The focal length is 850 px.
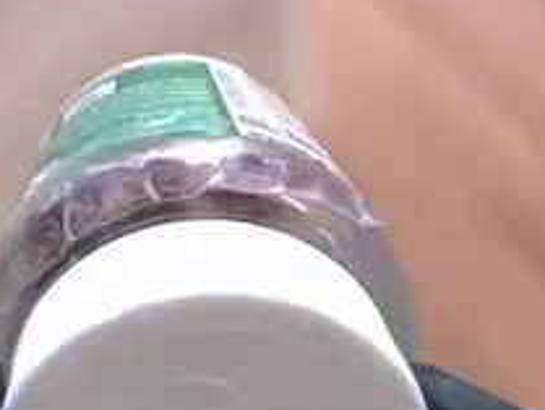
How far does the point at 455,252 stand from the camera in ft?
1.393

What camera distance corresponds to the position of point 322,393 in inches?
3.52

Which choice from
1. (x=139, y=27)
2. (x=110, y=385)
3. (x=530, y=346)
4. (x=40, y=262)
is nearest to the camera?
(x=110, y=385)

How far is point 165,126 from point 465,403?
5.5 cm

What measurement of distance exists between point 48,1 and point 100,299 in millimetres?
446

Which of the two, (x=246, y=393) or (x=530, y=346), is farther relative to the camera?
(x=530, y=346)

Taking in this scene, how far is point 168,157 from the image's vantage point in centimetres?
11.0

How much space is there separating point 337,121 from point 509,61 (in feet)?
0.290

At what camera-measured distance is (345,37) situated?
18.37 inches

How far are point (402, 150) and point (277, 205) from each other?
342mm

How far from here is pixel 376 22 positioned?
1.530ft

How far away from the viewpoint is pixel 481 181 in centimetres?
43.3

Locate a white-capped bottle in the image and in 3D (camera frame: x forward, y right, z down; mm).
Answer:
(207, 382), at (87, -7, 18)

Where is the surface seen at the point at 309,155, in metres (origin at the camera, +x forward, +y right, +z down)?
(0.120, 0.005, -0.007)

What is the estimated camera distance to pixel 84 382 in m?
0.085

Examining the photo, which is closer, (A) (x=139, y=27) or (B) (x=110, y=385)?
(B) (x=110, y=385)

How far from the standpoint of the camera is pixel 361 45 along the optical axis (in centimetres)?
46.4

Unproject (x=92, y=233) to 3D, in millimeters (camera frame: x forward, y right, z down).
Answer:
(104, -23, 4)
